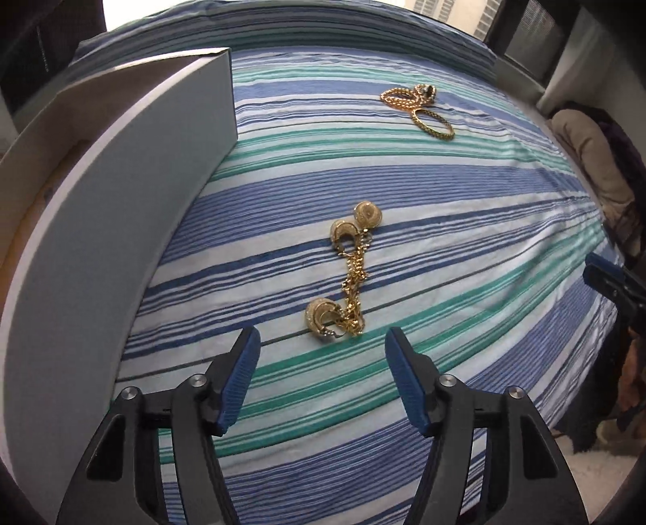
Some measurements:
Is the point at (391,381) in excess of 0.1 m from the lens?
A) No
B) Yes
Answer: B
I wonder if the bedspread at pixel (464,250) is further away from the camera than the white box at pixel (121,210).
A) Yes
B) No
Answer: A
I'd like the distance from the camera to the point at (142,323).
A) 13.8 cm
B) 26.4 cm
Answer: A
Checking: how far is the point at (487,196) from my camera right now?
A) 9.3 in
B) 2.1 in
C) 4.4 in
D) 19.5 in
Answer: A
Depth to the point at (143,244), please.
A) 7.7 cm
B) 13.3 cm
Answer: B
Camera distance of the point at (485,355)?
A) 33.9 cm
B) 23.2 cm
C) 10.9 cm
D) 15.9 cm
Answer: D
